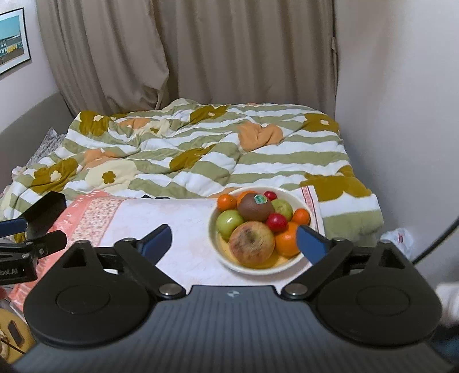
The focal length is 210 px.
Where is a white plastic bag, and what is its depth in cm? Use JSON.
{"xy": [400, 237], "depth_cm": 56.5}
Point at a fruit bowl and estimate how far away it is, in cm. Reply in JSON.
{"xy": [276, 263], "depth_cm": 34.0}
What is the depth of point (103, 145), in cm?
102.6
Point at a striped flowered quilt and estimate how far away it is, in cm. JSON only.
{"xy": [180, 150], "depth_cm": 97.0}
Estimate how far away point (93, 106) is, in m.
1.412
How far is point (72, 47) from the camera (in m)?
1.065
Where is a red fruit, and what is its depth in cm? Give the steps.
Position in the image: (276, 222)
Endpoints: (270, 229), (283, 215)
Apparent size = √((283 − 270)² + (229 − 215)²) = 19 px
Physical size ≈ 3.0 cm
Distance from the camera = focal length × physical size ÷ apparent size = 210 × 3.0 ÷ 19 = 33.2 cm
